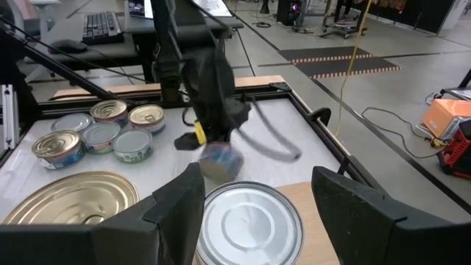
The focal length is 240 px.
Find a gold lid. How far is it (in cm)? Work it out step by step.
Pixel: (82, 199)
Edges: (28, 198), (137, 198)
Apparent span = 137 − 28 = 109 px
True span ≈ 7.8 cm
Distance = focal length × true span / apparent span = 240 × 7.8 / 109 = 17.2 cm
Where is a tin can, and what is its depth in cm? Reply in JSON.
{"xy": [57, 149], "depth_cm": 49.0}
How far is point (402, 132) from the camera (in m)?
2.233
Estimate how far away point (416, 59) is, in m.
3.789
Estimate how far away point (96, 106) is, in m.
0.636
